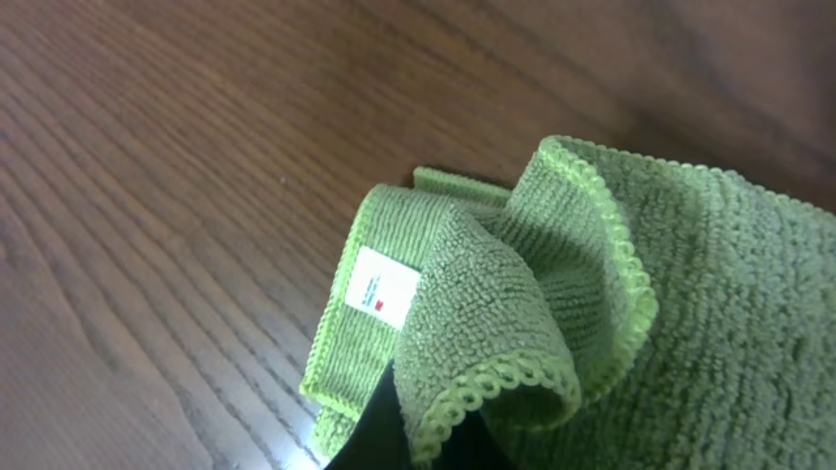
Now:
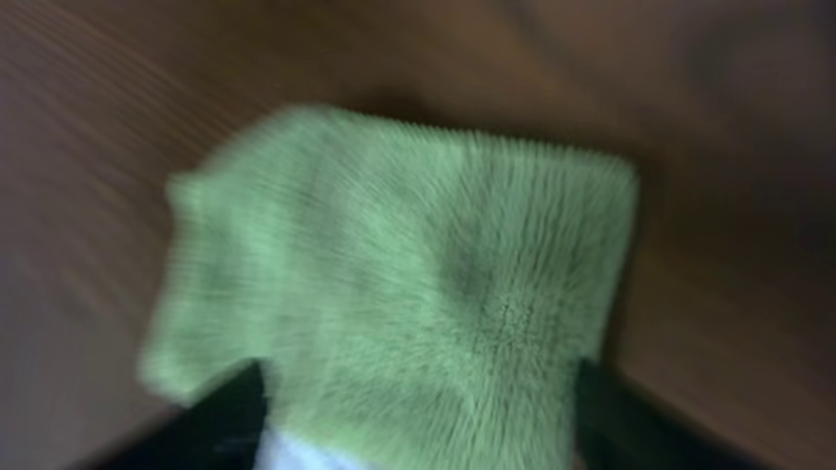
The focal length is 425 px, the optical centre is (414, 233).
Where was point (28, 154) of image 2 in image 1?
[77, 177]
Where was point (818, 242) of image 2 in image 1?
out of view
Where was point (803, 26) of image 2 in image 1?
out of view
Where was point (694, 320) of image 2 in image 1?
out of view
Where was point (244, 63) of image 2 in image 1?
[343, 93]
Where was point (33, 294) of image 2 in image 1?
[66, 338]
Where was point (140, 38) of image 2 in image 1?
[219, 57]
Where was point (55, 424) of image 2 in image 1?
out of view
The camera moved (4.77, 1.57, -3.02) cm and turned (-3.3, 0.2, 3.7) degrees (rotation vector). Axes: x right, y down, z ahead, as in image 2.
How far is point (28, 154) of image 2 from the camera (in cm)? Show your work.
Match in image 1: (77, 177)
Lens distortion: small
Without the rotation = (77, 177) rotated by (3.3, -0.2, -3.7) degrees = (68, 174)
Disparity in x = 68 - 28 = 40 px
Pixels from centre = 68 - 414 = -346 px
Depth = (focal length * move right - pixels from centre * move ahead) / disparity = (425 * 4.77 - (-346) * (-3.02)) / 40 = (2027.25 - 1044.92) / 40 = 982.33 / 40 = 24.6 cm
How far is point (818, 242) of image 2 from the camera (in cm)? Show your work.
Match in image 1: out of view, so can't triangulate
Estimated depth ≈ 14.2 cm
